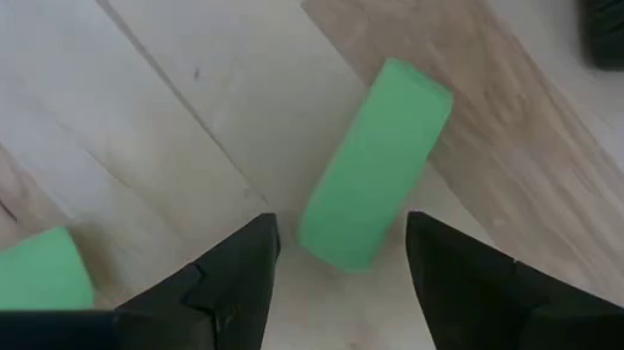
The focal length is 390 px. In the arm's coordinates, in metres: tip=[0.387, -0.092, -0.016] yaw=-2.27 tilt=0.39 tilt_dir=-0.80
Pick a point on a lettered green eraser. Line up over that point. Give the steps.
Lettered green eraser: at (372, 173)
Going straight down, the gripper lands at: (345, 226)
Offset right in the picture ≈ 0.006 m
Offset up in the picture ≈ 0.015 m
Picture right, in the arm's axes = (cos(yaw), sin(yaw)) = (cos(-2.27), sin(-2.27)) = (-0.644, -0.765)
Picture up, in the arm's axes = (-sin(yaw), cos(yaw)) = (0.765, -0.644)
Move = offset right × picture right + offset up × picture up = 0.006 × (-0.644, -0.765) + 0.015 × (0.765, -0.644) = (0.008, -0.014) m
Target = tip + move = (0.387, -0.092) + (0.008, -0.014) = (0.395, -0.106) m
Length of the move = √(0.008² + (-0.014)²) = 0.016 m
Lined up before the move (within 0.02 m)? 0.016 < 0.02, so yes
